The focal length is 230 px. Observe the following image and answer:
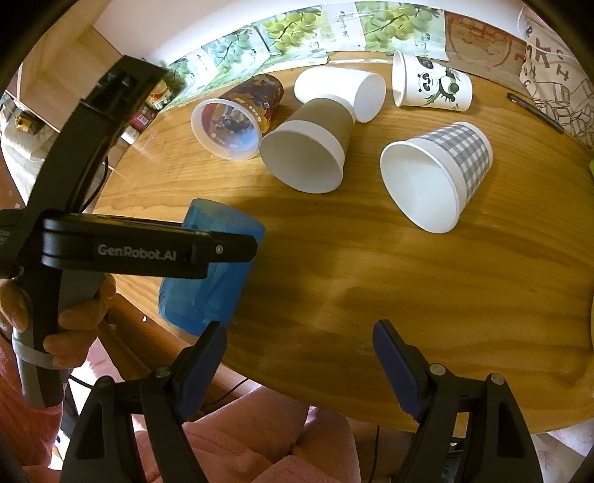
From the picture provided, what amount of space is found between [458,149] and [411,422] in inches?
7.74

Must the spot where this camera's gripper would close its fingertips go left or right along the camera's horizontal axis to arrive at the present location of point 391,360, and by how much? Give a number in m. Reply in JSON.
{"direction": "right", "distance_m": 0.039}

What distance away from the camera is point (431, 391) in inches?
2.51

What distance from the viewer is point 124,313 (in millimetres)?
1314

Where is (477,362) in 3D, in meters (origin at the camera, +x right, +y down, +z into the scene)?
(0.135, 0.076, 0.123)

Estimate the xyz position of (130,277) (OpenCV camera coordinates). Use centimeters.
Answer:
(-25.0, 2.2, 27.0)

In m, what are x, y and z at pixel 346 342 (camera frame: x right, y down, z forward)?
(0.034, 0.060, 0.163)

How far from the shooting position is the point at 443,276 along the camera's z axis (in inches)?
5.96

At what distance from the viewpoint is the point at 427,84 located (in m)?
0.157

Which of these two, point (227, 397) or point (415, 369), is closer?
point (415, 369)

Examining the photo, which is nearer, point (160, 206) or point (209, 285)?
point (209, 285)

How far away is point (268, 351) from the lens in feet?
0.588

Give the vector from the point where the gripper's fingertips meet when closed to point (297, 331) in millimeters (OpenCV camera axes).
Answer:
(-4, 18, 47)

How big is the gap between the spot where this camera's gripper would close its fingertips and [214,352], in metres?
0.053

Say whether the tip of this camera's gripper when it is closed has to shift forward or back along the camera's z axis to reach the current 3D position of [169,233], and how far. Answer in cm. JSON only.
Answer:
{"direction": "back", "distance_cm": 4.3}

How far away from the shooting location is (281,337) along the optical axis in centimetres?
17.9

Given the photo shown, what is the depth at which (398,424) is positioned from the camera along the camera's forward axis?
0.130 m

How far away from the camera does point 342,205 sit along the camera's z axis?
194mm

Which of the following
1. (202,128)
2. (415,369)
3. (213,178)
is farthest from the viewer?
(213,178)

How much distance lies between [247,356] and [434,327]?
155 mm

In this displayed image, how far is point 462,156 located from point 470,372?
15.4 centimetres

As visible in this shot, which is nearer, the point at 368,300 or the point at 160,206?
the point at 368,300

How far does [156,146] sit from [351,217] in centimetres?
44.2

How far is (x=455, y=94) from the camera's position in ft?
0.506

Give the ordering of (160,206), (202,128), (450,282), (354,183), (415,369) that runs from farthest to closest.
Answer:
(160,206), (202,128), (354,183), (450,282), (415,369)

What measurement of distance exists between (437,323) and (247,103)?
265 millimetres

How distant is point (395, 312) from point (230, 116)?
0.981ft
